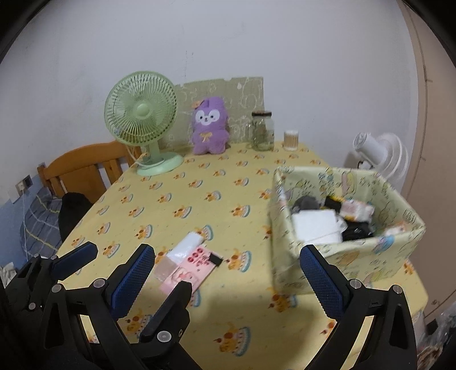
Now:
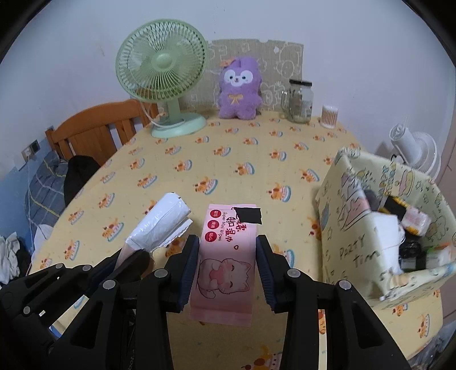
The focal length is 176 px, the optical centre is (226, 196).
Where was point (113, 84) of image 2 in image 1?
[99, 126]
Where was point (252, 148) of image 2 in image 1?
[220, 179]
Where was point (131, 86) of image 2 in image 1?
[117, 132]
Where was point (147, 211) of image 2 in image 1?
[137, 234]
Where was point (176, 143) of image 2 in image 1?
[158, 180]
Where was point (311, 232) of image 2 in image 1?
[266, 236]
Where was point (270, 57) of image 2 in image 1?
[235, 94]
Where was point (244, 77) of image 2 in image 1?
[212, 116]
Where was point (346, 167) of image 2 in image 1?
[276, 181]
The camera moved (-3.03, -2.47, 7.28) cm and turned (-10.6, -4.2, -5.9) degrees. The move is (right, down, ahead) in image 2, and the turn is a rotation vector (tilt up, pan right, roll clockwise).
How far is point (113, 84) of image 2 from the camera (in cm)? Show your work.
In image 1: (99, 126)
Lens distortion: too large to triangulate
Depth by eye ≈ 53.5 cm
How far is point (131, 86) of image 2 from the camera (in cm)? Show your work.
In image 1: (117, 132)
Lens distortion: too large to triangulate
Depth by eye ≈ 30.2 cm
